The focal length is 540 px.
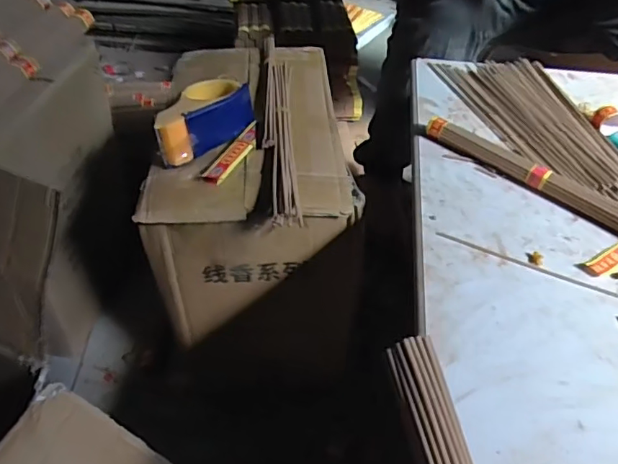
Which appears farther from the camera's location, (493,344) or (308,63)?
(308,63)

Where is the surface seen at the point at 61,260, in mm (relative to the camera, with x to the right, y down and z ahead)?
(-380, 44, 827)

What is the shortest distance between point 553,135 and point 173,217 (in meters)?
0.49

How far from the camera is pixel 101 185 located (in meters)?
0.94

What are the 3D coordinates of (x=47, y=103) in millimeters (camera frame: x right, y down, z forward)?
(-371, -182, 762)

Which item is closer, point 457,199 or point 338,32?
point 457,199

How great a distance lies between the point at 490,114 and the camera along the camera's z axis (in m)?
0.73

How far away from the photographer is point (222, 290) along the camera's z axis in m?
0.72

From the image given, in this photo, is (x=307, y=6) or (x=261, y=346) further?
(x=307, y=6)

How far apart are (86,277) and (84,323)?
0.284ft

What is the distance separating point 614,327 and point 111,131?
2.703ft

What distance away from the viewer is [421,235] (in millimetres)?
563

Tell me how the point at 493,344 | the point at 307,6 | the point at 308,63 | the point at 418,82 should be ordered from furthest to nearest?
1. the point at 307,6
2. the point at 308,63
3. the point at 418,82
4. the point at 493,344

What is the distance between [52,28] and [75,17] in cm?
5.0

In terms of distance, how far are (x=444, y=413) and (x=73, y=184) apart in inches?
28.67

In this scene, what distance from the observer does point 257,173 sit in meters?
0.68

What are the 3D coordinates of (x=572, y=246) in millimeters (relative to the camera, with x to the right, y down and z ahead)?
(271, 15, 555)

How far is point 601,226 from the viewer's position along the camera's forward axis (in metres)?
0.58

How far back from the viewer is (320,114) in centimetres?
78.5

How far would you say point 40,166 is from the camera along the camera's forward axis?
0.75 m

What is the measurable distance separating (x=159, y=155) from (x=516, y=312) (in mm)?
455

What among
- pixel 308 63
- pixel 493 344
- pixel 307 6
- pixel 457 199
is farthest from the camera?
pixel 307 6

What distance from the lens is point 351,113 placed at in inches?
56.93
